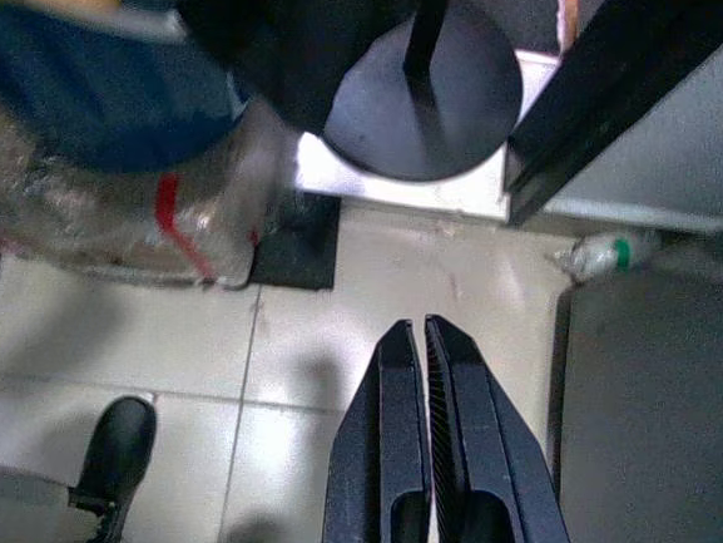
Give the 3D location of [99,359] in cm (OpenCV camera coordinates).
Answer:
(-33.9, 11.4, 65.6)

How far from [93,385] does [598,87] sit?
672mm

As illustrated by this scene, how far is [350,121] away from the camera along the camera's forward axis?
0.70m

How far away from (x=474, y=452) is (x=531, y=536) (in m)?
0.01

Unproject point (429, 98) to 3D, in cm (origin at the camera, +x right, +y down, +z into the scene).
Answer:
(9.7, -24.6, 71.6)

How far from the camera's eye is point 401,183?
710 millimetres

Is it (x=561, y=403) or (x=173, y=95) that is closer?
(x=173, y=95)

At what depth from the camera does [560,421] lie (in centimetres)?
68.3

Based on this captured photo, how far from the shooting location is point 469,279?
730 millimetres

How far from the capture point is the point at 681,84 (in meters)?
0.41

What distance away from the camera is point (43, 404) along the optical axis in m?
0.64

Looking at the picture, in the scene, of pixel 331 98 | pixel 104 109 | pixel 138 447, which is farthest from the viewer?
pixel 138 447

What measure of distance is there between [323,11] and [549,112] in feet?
1.36

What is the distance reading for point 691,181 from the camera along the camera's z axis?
550mm

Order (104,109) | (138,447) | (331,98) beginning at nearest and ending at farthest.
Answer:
(331,98) → (104,109) → (138,447)

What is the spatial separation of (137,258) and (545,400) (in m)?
0.56

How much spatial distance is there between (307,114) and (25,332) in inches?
22.61

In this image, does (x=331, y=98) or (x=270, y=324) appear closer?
(x=331, y=98)

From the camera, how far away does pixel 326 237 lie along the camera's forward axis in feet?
2.26

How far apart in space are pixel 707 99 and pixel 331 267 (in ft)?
1.46

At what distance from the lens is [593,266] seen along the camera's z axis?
686 millimetres

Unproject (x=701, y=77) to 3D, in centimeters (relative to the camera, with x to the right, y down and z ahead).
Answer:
(26.8, -15.3, 39.4)

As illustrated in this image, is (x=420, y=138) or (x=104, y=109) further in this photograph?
(x=420, y=138)
